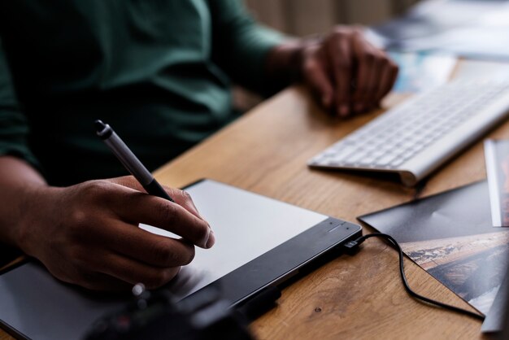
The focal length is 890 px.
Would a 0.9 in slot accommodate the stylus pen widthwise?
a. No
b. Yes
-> b
